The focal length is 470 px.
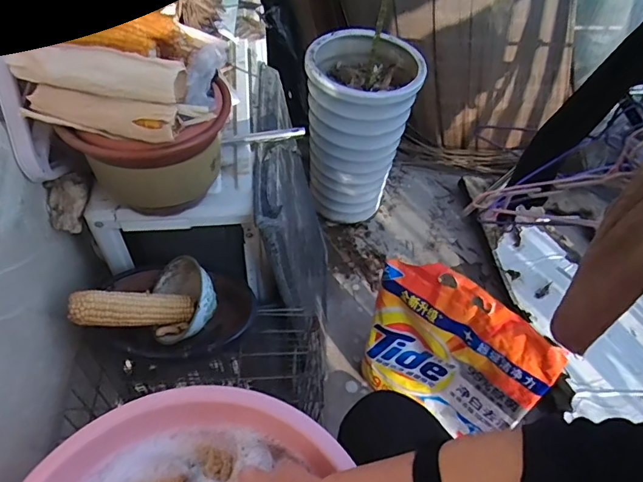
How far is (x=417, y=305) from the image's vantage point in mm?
868

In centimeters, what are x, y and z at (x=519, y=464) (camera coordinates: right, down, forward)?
(12.8, 14.5, 30.7)

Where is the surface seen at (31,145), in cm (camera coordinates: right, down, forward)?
(-34.8, -11.4, 57.0)

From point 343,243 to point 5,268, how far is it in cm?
91.1

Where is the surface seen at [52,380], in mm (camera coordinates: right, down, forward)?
(-348, 181, 613)

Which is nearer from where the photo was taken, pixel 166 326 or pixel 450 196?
pixel 166 326

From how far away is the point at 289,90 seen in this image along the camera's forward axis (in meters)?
1.515

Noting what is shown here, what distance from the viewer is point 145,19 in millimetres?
503

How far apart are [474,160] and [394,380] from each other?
2.755 ft

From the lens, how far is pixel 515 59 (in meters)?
1.309

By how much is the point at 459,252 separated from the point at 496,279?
134mm

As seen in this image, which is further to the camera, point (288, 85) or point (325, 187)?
point (288, 85)

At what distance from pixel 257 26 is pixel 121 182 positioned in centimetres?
53.9

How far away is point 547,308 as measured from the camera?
46.08 inches

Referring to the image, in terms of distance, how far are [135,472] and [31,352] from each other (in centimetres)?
20.6

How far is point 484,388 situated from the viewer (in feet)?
2.808

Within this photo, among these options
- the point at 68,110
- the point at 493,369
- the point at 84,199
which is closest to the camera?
the point at 68,110

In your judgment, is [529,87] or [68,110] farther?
[529,87]

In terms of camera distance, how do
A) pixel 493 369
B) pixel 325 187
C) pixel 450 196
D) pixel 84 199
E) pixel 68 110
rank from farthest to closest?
pixel 450 196 → pixel 325 187 → pixel 493 369 → pixel 84 199 → pixel 68 110

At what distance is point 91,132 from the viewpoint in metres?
0.504

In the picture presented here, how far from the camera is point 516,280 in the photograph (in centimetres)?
123.0

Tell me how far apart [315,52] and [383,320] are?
2.073 feet

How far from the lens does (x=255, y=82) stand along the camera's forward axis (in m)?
0.837
